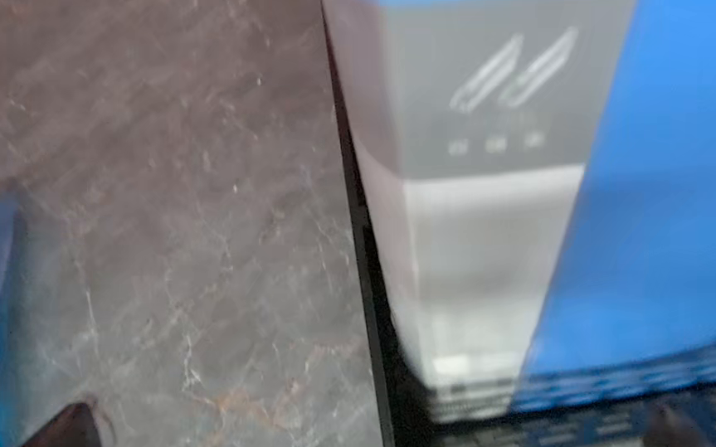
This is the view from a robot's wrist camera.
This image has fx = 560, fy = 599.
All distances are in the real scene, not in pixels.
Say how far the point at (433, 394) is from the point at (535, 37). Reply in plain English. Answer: Roughly 18.4 cm.
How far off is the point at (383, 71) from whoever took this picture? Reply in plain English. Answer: The camera is 8.5 cm from the point at (383, 71).
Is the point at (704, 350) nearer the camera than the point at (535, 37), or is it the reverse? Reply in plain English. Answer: It looks like the point at (535, 37) is nearer.
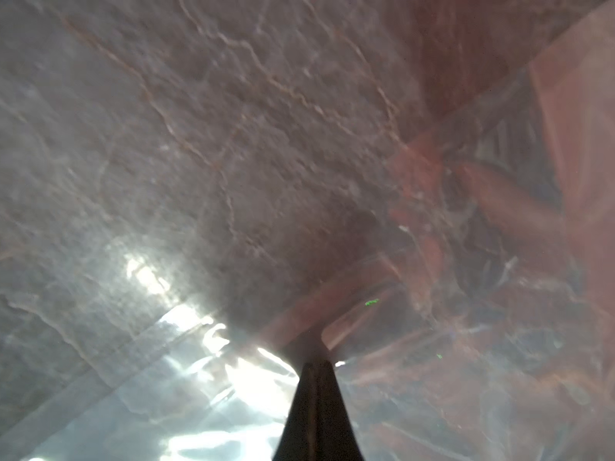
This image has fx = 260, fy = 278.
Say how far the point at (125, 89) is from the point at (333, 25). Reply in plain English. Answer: Roughly 5.8 cm.
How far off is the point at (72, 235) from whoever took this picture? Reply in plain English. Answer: The camera is 7.9 cm from the point at (72, 235).
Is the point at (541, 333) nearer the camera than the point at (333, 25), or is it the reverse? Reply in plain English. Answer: It looks like the point at (333, 25) is nearer.
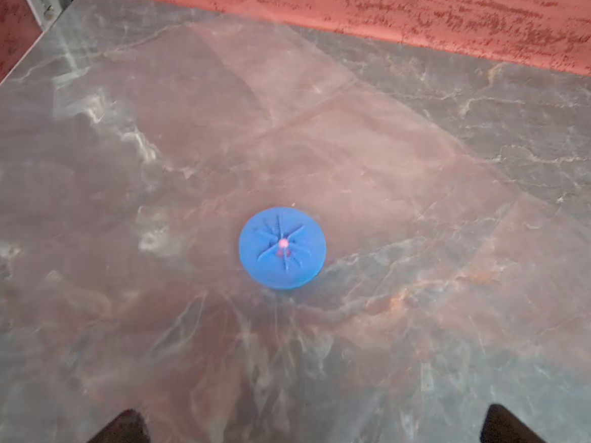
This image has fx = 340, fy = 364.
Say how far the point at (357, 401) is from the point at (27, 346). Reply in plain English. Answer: Roughly 16.9 cm.
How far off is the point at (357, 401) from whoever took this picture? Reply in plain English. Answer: The camera is 17.3 cm from the point at (357, 401).
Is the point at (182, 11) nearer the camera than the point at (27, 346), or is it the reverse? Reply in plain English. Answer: It looks like the point at (27, 346) is nearer.
